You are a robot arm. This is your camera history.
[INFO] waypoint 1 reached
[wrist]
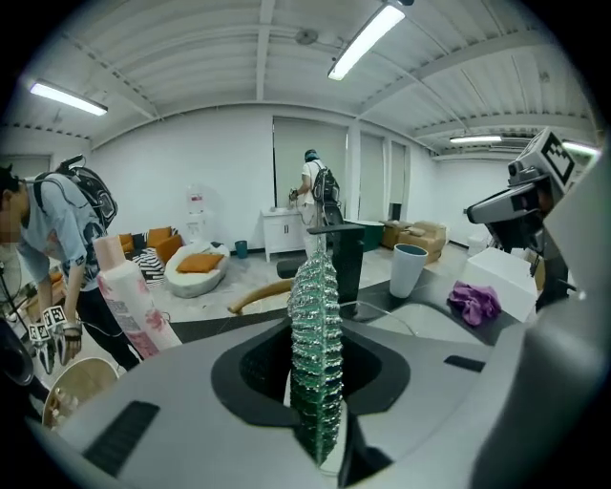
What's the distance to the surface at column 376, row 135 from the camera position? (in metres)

2.71 m

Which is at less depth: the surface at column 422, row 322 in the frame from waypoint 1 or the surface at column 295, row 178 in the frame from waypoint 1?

the surface at column 422, row 322 in the frame from waypoint 1

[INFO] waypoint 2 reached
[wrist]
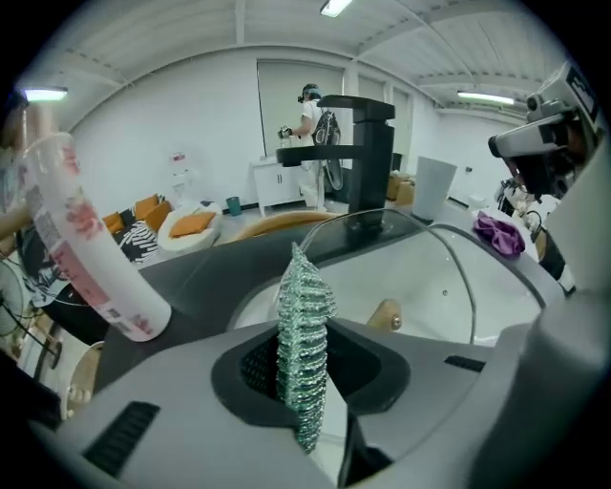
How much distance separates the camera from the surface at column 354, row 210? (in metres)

0.23 m

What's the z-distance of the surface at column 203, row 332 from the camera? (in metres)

0.11 m

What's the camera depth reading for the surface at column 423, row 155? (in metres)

3.01 m

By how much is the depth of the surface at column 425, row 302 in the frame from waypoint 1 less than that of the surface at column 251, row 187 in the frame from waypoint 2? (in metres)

2.04 m

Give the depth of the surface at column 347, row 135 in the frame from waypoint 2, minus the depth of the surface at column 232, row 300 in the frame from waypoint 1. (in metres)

0.96 m

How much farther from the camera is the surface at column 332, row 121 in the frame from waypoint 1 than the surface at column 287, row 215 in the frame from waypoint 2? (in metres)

1.93 m

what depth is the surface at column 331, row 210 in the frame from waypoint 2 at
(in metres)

2.29 m

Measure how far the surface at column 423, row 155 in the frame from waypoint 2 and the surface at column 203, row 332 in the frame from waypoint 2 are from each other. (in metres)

5.28 m

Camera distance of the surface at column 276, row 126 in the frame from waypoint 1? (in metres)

2.20 m

